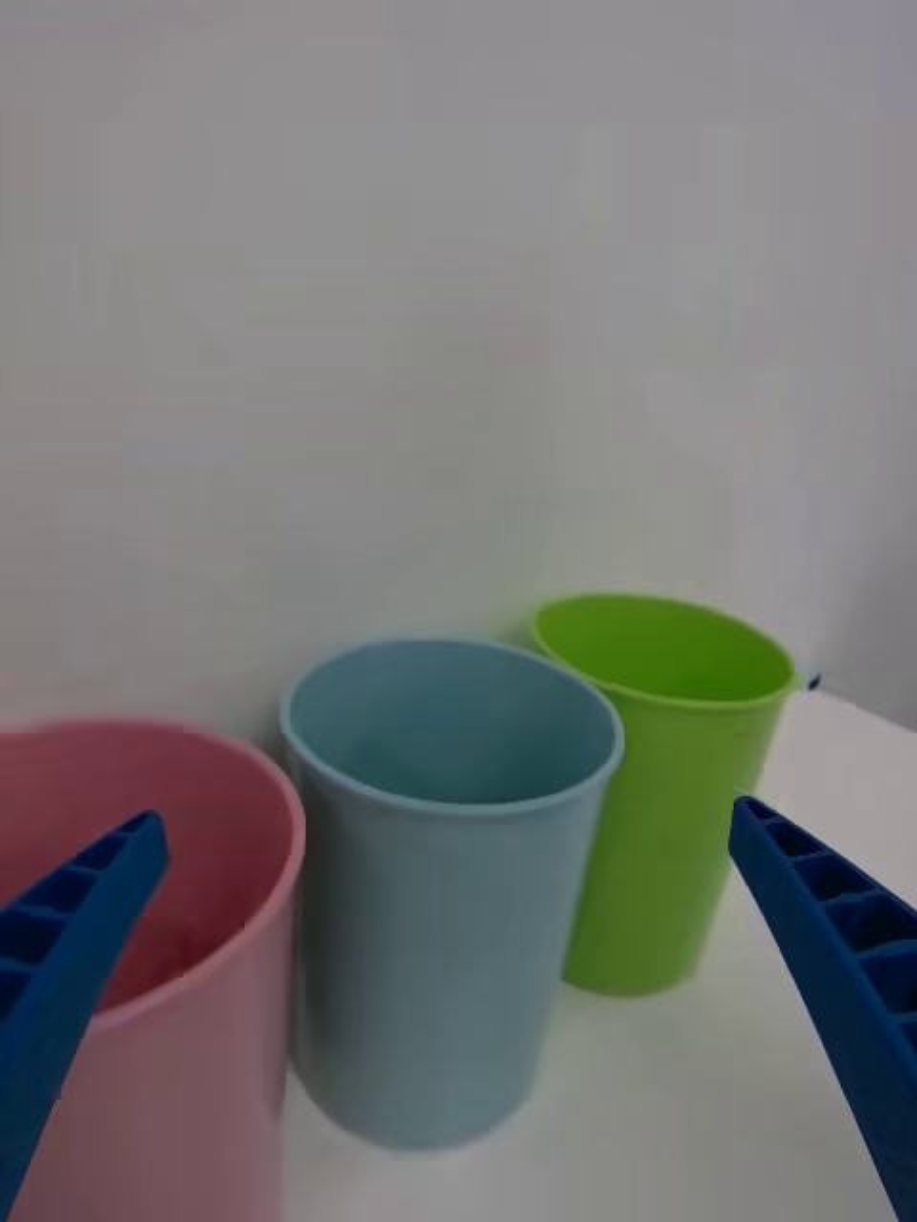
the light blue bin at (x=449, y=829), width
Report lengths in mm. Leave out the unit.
131
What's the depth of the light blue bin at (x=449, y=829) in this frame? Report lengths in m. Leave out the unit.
0.301
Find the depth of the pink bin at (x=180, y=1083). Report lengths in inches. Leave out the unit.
9.0
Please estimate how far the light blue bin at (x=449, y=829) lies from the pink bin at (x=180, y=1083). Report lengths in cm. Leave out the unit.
12.4
